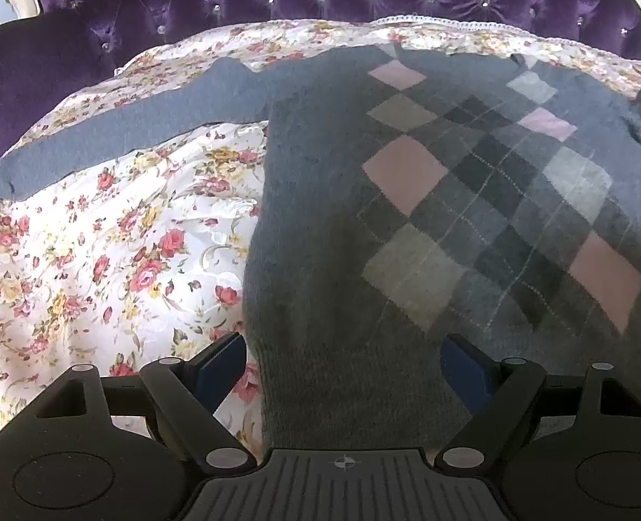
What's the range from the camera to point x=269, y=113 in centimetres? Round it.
35
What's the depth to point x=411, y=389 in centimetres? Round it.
18
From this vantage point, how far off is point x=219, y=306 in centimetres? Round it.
23
